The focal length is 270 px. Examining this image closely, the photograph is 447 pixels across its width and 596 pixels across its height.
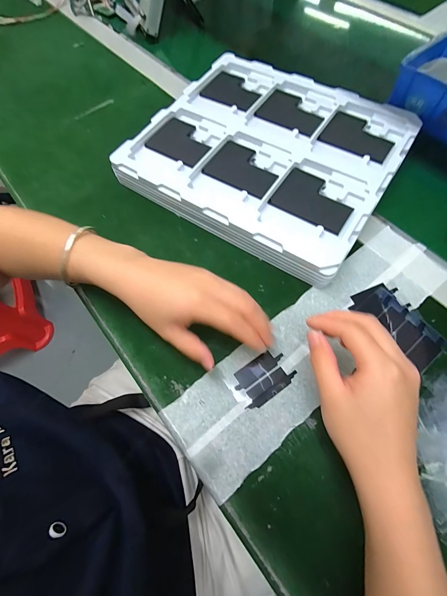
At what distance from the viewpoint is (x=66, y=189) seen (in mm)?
383

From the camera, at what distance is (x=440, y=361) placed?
0.26 m

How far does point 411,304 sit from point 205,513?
15.29 inches

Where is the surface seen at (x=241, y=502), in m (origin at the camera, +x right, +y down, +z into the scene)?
(0.015, 0.172, 0.224)

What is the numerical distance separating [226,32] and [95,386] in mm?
909

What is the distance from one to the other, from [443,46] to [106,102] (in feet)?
1.72

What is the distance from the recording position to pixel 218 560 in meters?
0.35

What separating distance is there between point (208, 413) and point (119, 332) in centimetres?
13.0

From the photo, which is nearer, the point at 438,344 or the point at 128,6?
the point at 438,344

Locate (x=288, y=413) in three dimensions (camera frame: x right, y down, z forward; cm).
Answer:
(6.1, 10.9, 25.1)

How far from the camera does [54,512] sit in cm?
20.2

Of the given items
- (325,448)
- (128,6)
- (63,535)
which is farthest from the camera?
(128,6)

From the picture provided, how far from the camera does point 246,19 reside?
27.08 inches

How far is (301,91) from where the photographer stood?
39.5 centimetres

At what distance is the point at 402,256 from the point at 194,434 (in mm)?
302

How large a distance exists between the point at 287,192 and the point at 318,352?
0.674 feet

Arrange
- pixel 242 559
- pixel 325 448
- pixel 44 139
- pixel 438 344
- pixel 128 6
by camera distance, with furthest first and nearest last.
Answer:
pixel 128 6, pixel 44 139, pixel 242 559, pixel 438 344, pixel 325 448

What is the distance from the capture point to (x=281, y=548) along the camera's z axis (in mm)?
212

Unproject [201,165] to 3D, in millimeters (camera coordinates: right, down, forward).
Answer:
(-28, -171, 344)

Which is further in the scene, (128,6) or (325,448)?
(128,6)

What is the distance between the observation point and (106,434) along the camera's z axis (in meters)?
0.29

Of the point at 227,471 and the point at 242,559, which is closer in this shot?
the point at 227,471

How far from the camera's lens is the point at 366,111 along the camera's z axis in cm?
36.7
